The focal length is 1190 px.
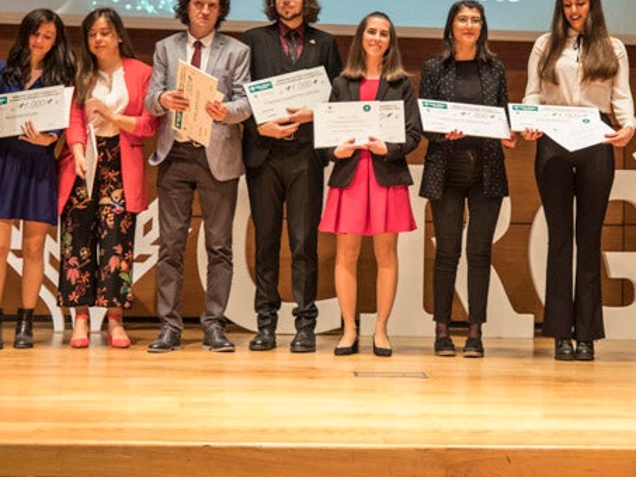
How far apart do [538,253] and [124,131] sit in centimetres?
206

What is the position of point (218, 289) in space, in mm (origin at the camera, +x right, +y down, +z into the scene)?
(-390, 200, 4759)

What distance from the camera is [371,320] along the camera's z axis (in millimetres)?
5657

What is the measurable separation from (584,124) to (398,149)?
721mm

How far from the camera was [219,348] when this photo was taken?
464cm

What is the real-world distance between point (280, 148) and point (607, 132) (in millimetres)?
1276

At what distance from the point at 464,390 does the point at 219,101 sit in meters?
1.64

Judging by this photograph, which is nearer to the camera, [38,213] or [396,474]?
[396,474]

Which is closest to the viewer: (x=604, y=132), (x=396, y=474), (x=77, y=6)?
(x=396, y=474)

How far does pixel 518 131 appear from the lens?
4425 mm

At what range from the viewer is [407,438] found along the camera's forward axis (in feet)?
8.81

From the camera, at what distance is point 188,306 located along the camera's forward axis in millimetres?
5947

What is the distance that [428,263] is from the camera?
5831 mm

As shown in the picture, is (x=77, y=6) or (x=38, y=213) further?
(x=77, y=6)

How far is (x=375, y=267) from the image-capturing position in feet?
19.4

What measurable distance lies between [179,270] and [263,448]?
224cm

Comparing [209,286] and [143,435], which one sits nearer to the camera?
[143,435]

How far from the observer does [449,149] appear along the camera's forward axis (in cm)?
456

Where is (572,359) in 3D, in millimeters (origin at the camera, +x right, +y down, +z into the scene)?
(970, 465, 4495)

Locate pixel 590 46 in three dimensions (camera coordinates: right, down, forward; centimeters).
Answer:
(105, -74, 448)

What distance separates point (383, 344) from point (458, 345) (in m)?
0.64

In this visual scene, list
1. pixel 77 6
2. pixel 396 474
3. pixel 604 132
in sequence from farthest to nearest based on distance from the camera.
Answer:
pixel 77 6 → pixel 604 132 → pixel 396 474

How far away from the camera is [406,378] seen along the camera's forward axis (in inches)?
153
